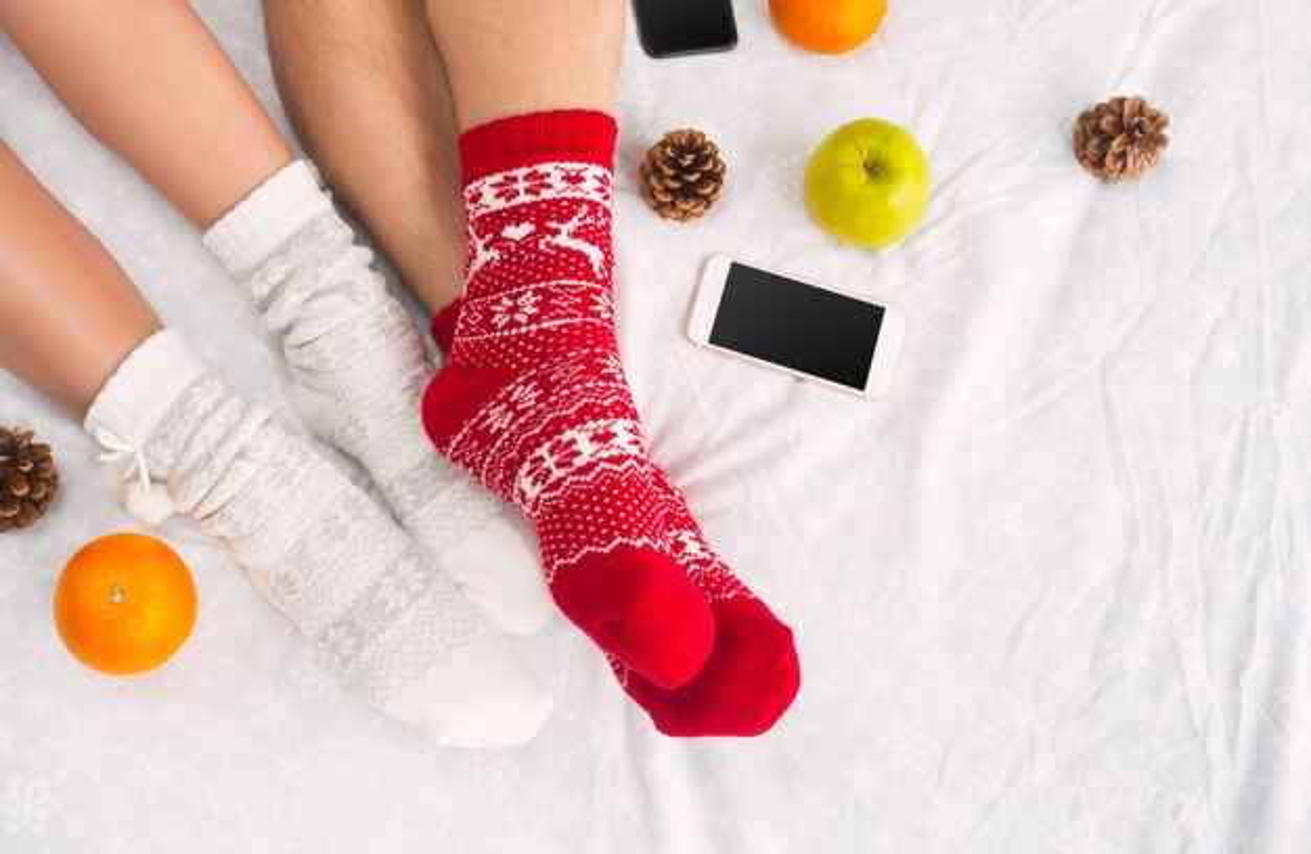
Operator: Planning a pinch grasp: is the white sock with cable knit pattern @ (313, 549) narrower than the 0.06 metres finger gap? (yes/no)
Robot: no
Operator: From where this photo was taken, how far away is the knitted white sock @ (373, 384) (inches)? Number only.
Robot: 44.5
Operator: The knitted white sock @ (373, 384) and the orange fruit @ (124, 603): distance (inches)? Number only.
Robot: 8.0
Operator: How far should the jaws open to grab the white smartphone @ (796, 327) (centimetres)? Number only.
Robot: 5.9
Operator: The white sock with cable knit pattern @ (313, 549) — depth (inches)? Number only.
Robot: 43.2
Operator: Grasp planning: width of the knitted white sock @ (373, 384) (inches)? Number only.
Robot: 3.3
